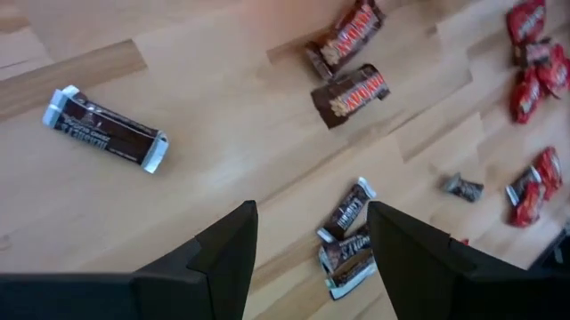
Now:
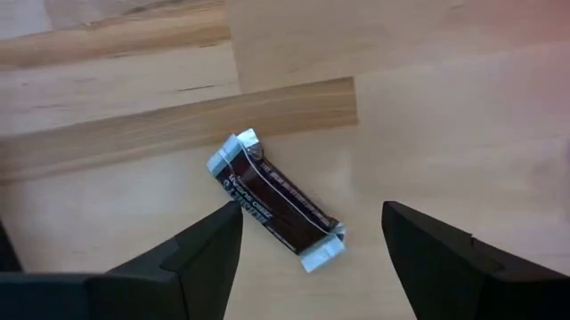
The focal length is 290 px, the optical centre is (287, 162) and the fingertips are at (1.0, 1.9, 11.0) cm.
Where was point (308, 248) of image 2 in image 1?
[146, 155]
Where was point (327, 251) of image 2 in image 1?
[159, 153]
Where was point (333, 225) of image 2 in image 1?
[155, 132]
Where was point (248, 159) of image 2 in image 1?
[77, 103]
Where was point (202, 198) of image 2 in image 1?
[46, 144]
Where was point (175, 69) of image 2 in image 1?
out of view
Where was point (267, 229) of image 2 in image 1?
[109, 151]
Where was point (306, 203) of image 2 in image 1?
[130, 121]
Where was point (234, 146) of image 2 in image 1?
[61, 98]
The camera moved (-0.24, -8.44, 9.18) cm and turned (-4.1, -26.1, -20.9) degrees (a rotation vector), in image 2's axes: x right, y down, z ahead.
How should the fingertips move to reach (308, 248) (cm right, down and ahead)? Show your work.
In image 1: (146, 155)
Lens distortion: small
Without the rotation = (146, 155) rotated by (4.1, 26.1, 20.9) degrees = (299, 113)
Disparity in y = 113 - 248 = -135 px
Pixels from centre = 113 - 162 = -49 px
Depth = (focal length · move down - pixels from centre · move ahead) / disparity = (290 · (-8.44) - (-49) · 9.18) / (-135) = (-2447.6 - (-449.82)) / (-135) = -1997.78 / (-135) = 14.8 cm
Right of the camera = (x - centre x) · depth / focal length = (308 - 287) · 14.8 / 290 = 1.1 cm
Down from the camera = (y - centre y) · depth / focal length = (248 - 162) · 14.8 / 290 = 4.4 cm
From the fingertips = (right, down, depth) - fingertips = (1.1, 4.4, 14.8) - (1.0, 1.9, 11.0) = (0.1, 2.5, 3.8) cm
Between the fingers? no
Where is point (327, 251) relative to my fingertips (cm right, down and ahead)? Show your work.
In image 1: (159, 153)
Lens distortion: small
Without the rotation = (159, 153) rotated by (4.1, 26.1, 20.9) degrees = (310, 115)
Disparity in y = 115 - 251 = -136 px
Pixels from centre = 115 - 162 = -47 px
Depth = (focal length · move down - pixels from centre · move ahead) / disparity = (290 · (-8.44) - (-47) · 9.18) / (-136) = (-2447.6 - (-431.46)) / (-136) = -2016.14 / (-136) = 14.8 cm
Right of the camera = (x - centre x) · depth / focal length = (327 - 287) · 14.8 / 290 = 2.0 cm
Down from the camera = (y - centre y) · depth / focal length = (251 - 162) · 14.8 / 290 = 4.5 cm
From the fingertips = (right, down, depth) - fingertips = (2.0, 4.5, 14.8) - (1.0, 1.9, 11.0) = (1.0, 2.6, 3.8) cm
Between the fingers? no
